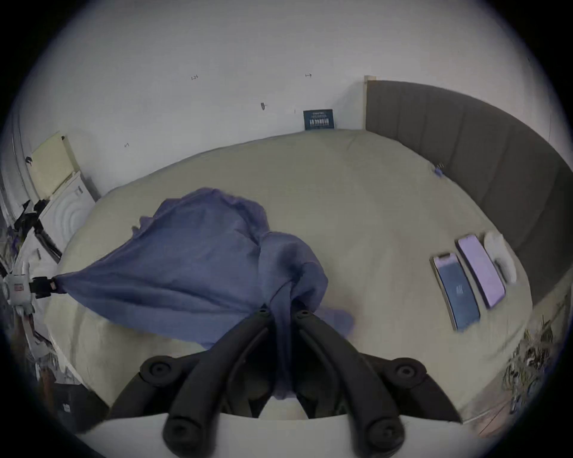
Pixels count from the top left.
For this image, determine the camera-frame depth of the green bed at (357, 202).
34.2 cm
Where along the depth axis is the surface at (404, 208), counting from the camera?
30.6 cm
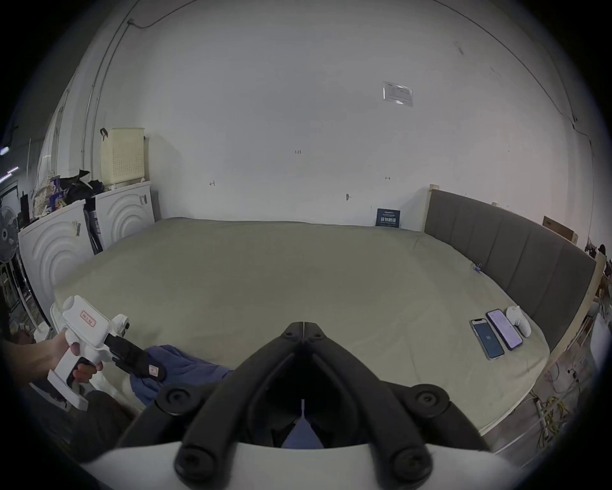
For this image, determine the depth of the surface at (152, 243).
75.4 cm
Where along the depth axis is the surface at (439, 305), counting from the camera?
41.8 cm
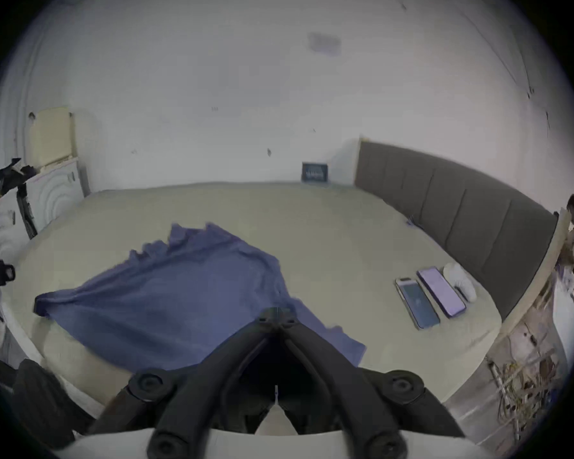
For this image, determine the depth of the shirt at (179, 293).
29.6 cm
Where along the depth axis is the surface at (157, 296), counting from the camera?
27.5 cm
